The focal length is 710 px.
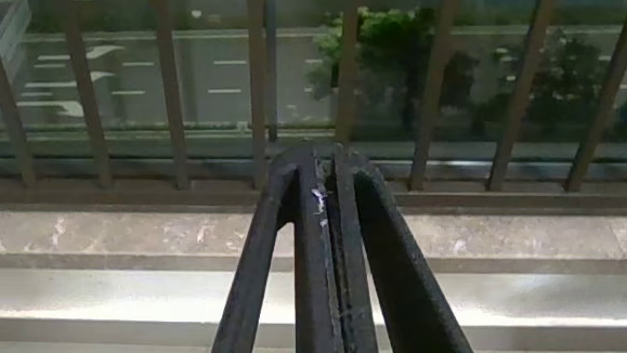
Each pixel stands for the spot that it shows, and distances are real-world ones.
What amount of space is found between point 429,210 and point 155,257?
1.443 feet

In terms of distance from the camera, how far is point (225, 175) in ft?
3.721

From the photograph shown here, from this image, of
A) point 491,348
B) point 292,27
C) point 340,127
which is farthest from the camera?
point 491,348

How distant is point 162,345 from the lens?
126.0cm

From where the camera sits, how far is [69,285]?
1166mm

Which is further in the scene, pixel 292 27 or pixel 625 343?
pixel 625 343

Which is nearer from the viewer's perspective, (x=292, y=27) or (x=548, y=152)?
(x=292, y=27)

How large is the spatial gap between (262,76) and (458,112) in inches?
11.71

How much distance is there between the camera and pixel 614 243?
3.717 ft

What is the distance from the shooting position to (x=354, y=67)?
1.002 meters

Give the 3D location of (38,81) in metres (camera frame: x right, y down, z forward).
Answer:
(-0.407, -0.141, 1.021)

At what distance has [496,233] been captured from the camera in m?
1.137

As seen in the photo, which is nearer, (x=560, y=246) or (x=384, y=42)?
(x=384, y=42)

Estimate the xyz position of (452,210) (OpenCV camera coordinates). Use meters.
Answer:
(0.218, 0.053, 1.155)

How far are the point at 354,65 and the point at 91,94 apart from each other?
38.1 cm

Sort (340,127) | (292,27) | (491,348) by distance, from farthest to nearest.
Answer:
(491,348) → (340,127) → (292,27)

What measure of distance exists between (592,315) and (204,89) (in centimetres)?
76.4

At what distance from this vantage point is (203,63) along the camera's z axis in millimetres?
998

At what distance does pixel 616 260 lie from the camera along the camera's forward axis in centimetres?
111.6

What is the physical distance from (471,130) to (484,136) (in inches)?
0.94

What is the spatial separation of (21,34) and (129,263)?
1.242 feet

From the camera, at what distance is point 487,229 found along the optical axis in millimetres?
1144

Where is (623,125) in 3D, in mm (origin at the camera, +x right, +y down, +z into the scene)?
(459, -77, 1097)
